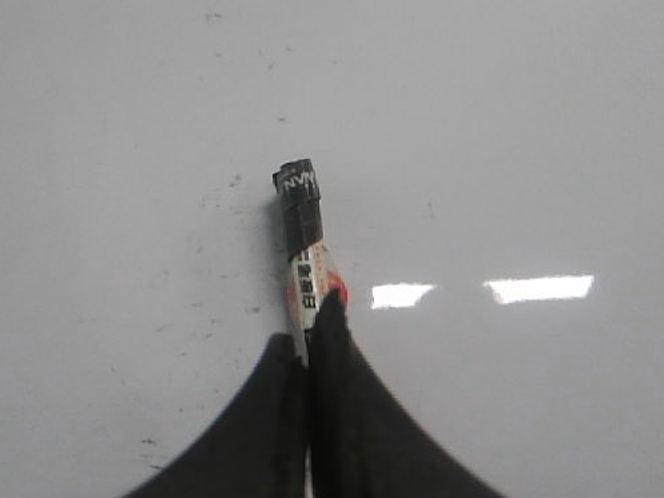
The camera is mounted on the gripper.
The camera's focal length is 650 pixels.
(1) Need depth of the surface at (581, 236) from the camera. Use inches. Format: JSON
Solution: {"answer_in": 13.4}
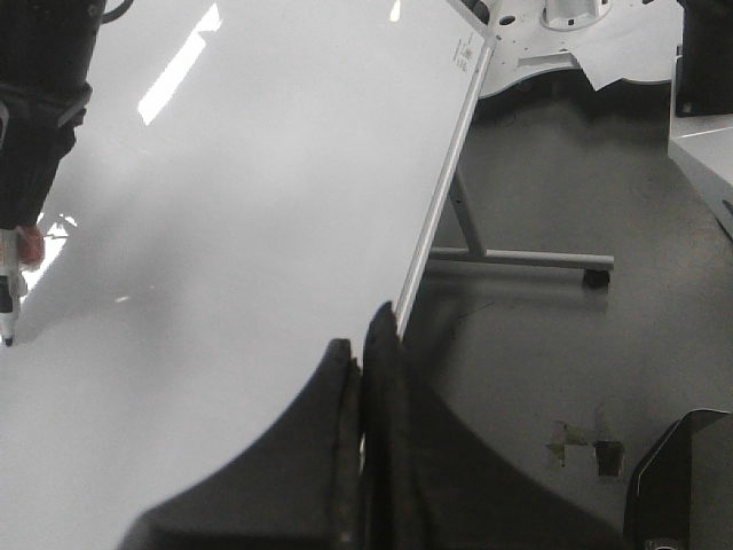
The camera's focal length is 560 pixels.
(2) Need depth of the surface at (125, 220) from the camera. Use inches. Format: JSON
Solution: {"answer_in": 17.4}
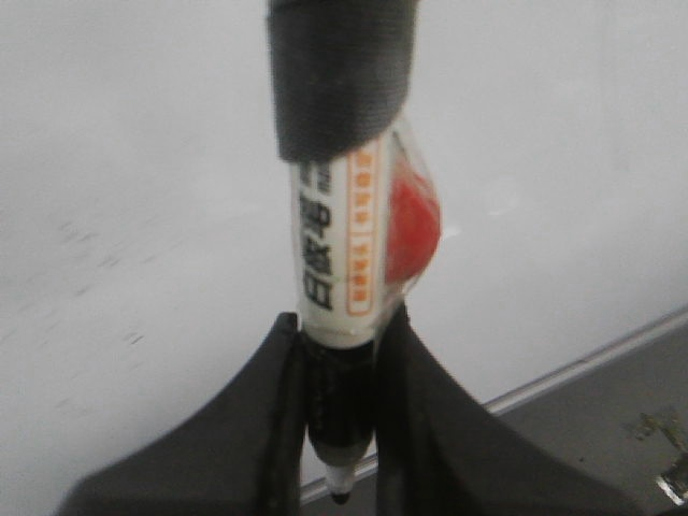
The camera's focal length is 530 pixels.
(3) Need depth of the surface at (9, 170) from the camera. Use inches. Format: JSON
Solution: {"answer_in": 9.4}
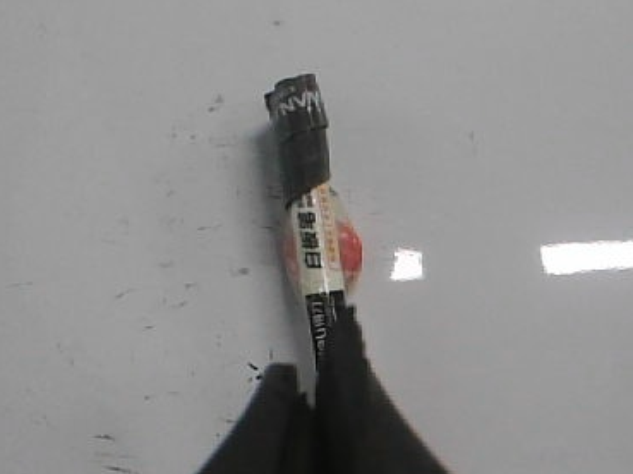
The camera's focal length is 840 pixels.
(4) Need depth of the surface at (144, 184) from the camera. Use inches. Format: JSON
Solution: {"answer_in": 13.2}
